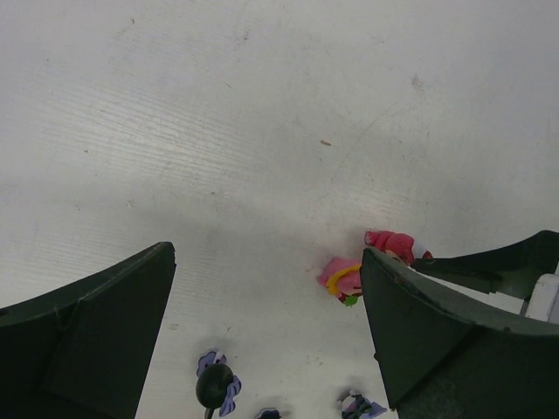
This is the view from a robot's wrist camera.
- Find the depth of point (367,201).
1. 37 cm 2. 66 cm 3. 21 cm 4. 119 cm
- 1
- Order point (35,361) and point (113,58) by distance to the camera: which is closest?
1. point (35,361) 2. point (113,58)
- 1
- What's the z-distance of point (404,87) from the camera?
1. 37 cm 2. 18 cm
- 1
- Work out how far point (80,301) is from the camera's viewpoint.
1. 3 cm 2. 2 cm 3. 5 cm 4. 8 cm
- 4
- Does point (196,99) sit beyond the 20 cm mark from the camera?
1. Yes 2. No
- 1
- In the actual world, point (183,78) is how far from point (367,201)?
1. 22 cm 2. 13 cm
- 1
